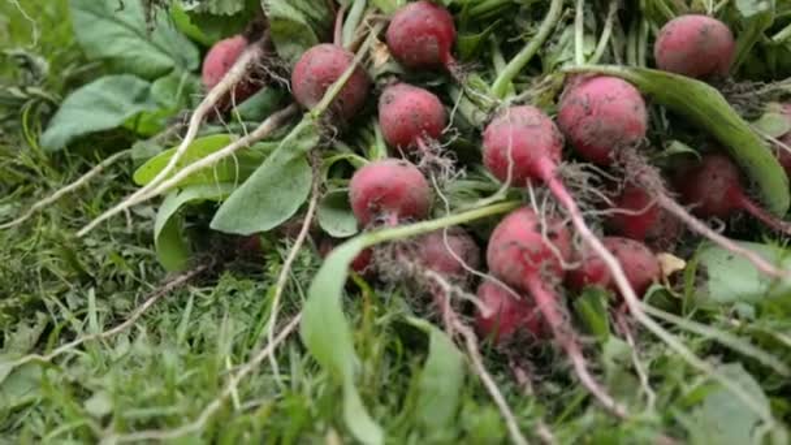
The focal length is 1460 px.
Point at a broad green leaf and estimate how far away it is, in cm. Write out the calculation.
Position in the image: (712, 122)
Edges: (574, 68), (790, 195)
Size in the image = sqrt((790 - 574)**2 + (195 - 68)**2) = 251 px
True size ~ 8.4 cm
Distance = focal length * true size / size in the image = 1460 * 8.4 / 251 = 48.9 cm
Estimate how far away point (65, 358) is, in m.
0.500
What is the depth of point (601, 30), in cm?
53.1
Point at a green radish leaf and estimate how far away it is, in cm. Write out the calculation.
Position in the image: (208, 173)
Edges: (134, 172), (264, 156)
Size in the image = sqrt((264 - 134)**2 + (172 - 156)**2) = 131 px
True size ~ 4.8 cm
Distance = focal length * true size / size in the image = 1460 * 4.8 / 131 = 53.5 cm
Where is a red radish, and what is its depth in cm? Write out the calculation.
Position in the image: (539, 276)
Edges: (510, 214), (619, 414)
Size in the image = sqrt((619 - 510)**2 + (414 - 214)**2) = 228 px
True size ~ 7.1 cm
Distance = focal length * true size / size in the image = 1460 * 7.1 / 228 = 45.5 cm
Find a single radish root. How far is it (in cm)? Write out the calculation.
Position in the image: (190, 132)
Edges: (81, 236), (268, 38)
Size in the image = sqrt((268 - 81)**2 + (236 - 38)**2) = 272 px
True size ~ 10.5 cm
Distance = focal length * true size / size in the image = 1460 * 10.5 / 272 = 56.4 cm
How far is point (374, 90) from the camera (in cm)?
54.4
